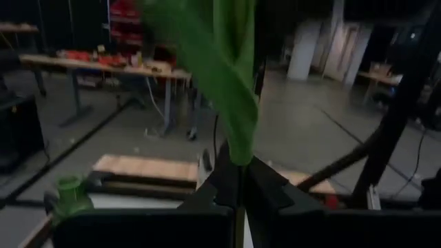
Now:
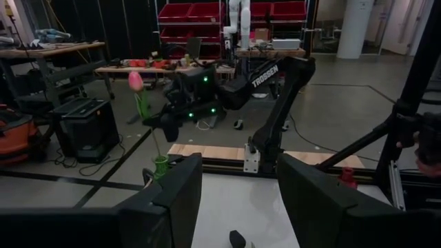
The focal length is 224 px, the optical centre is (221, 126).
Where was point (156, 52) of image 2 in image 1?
[103, 48]
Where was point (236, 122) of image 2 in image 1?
[189, 132]
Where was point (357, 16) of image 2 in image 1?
[307, 42]
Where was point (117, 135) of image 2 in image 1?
[41, 139]
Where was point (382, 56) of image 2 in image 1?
[324, 81]
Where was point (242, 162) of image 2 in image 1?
[193, 183]
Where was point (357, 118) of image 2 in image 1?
[306, 136]
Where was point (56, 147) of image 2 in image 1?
out of view
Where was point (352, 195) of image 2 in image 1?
on the gripper
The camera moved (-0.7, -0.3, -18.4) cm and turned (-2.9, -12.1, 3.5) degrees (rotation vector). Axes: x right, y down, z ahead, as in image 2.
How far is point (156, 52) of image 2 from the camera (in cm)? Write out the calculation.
Same point in image 1: (103, 48)
Lens distortion: small
With the camera's turn undone = (103, 48) rotated by (2.9, 12.1, -3.5) degrees = (152, 48)
Shift in x = 152 − 156 = -4 px, too small to triangulate
Depth ≈ 323.6 cm
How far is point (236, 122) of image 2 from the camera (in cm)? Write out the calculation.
Same point in image 1: (189, 132)
Lens distortion: small
With the camera's turn undone = (189, 132) rotated by (2.9, 12.1, -3.5) degrees = (237, 121)
Shift in x = 237 − 236 = 1 px, too small to triangulate
Depth ≈ 305.9 cm
